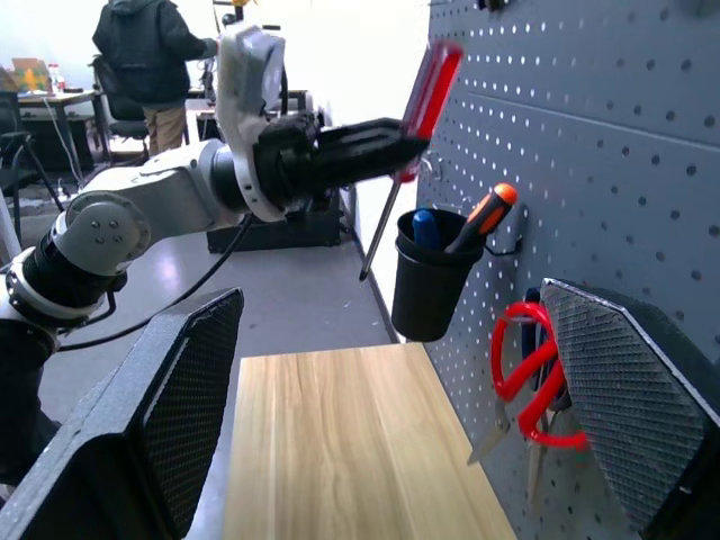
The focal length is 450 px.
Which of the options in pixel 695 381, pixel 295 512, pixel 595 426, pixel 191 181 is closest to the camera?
pixel 695 381

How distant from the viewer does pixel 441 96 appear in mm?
279

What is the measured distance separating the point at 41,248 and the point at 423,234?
1.003 feet

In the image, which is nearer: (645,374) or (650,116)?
(645,374)

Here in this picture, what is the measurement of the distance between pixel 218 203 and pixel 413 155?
5.46 inches

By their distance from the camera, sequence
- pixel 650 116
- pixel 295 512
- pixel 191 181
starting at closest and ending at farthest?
1. pixel 650 116
2. pixel 191 181
3. pixel 295 512

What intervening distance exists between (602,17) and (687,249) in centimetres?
15.4

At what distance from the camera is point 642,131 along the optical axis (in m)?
0.249

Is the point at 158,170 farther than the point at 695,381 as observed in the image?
Yes

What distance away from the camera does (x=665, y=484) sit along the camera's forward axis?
0.066 metres

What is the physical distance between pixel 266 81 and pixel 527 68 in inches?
8.60

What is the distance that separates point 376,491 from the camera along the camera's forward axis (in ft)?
1.540

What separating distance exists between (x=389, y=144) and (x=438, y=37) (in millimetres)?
352

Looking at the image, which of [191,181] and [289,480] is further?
[289,480]

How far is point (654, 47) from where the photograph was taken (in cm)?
23.7

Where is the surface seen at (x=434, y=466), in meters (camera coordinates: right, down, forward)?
(0.091, 0.224, 0.498)

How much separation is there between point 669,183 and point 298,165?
212 mm

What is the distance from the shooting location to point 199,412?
0.246 feet

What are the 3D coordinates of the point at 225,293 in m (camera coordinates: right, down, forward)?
(-0.028, 0.005, 0.095)

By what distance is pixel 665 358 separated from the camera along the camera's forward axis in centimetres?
6.6

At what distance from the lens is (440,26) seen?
1.792 ft

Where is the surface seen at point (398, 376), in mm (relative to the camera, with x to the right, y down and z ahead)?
(65, 157, 644)

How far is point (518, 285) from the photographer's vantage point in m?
0.400
